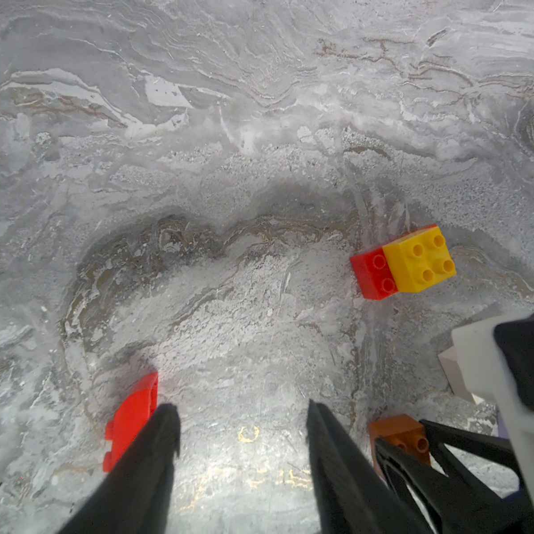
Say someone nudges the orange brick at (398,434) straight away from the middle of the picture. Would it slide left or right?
right
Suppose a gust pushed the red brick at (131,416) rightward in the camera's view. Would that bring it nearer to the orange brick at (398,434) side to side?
yes
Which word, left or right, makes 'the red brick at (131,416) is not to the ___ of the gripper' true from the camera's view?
right
